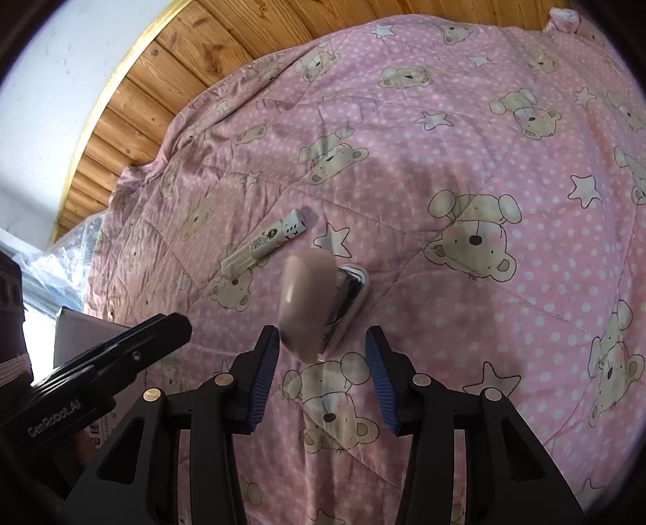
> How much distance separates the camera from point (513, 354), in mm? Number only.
84
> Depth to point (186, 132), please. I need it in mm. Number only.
346
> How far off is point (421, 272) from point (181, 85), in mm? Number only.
440
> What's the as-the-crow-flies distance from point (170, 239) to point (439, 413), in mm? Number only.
341
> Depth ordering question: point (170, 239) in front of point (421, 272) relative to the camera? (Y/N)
N.
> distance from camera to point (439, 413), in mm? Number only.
60
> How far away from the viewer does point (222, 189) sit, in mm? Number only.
261
